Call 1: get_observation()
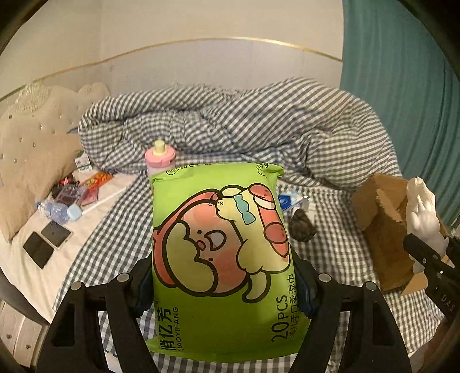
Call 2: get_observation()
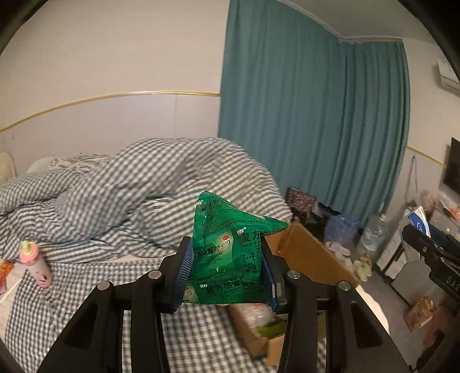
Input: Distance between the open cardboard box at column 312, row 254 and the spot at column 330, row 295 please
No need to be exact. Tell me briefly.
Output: I'd say 16 inches.
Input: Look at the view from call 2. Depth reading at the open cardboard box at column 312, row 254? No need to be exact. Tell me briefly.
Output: Roughly 16 inches.
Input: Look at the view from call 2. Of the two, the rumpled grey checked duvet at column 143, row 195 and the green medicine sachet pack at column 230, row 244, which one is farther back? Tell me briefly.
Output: I think the rumpled grey checked duvet.
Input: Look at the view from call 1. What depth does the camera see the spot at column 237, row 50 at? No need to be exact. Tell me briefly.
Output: Looks like 37 inches.
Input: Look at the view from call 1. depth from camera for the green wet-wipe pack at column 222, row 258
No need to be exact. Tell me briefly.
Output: Estimated at 3 inches.
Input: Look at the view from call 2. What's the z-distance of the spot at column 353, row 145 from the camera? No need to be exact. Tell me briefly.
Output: Around 66 inches.
